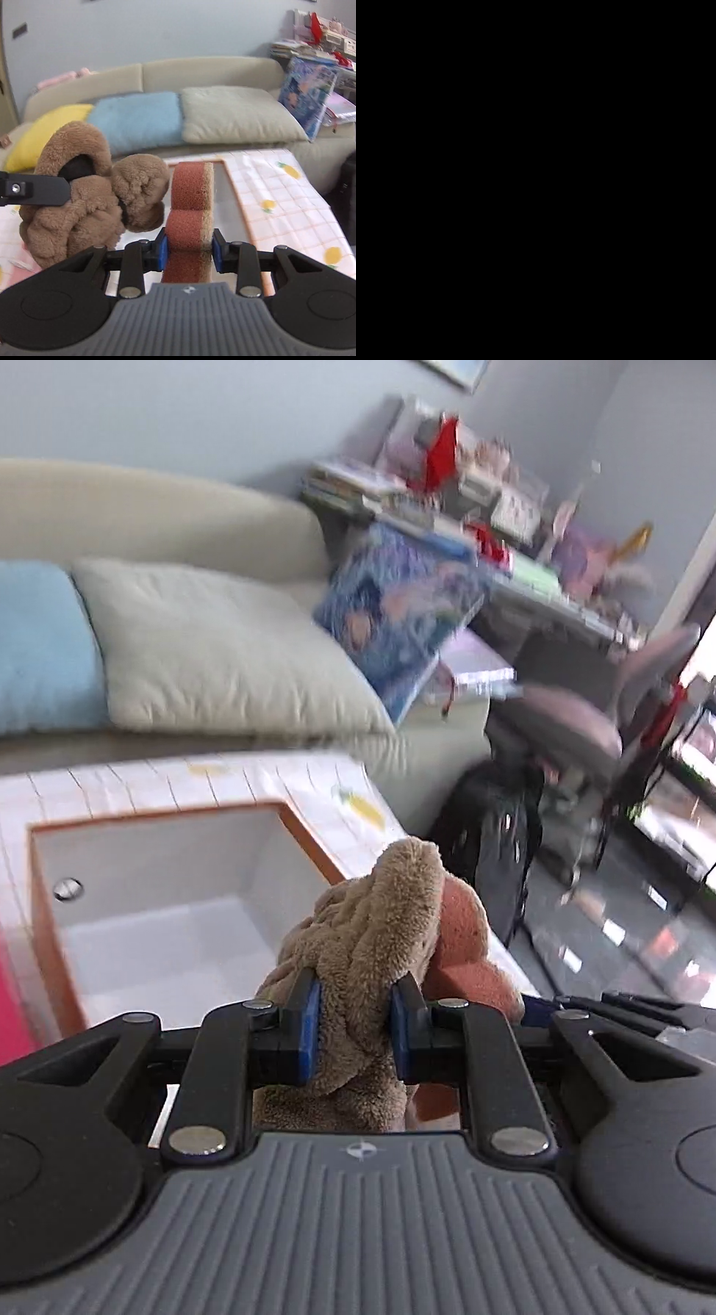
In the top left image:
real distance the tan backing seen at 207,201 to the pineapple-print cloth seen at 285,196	39.4 centimeters
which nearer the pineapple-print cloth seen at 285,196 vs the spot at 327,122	the pineapple-print cloth seen at 285,196
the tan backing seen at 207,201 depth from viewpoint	13.2 centimeters
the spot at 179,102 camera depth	79.2 centimeters
